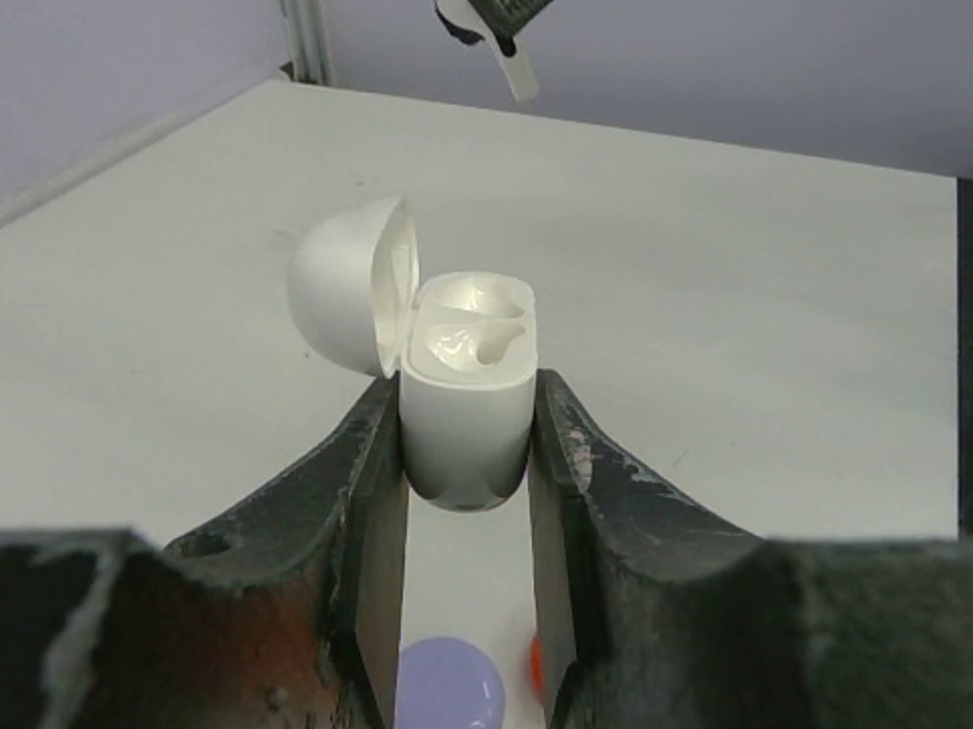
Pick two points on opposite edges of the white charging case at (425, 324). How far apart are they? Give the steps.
True span ≈ 4.6 cm
Edges: (345, 213), (524, 461)
Span in pixels = √((524 - 345)² + (461 - 213)²) = 306 px
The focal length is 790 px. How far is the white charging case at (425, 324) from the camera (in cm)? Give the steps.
Depth = focal length × true span / span in pixels = 790 × 4.6 / 306 = 11.9 cm
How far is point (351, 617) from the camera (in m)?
0.071
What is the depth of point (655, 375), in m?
0.457
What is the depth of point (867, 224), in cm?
58.0
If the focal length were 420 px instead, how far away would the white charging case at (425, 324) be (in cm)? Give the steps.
Depth = focal length × true span / span in pixels = 420 × 4.6 / 306 = 6.3 cm
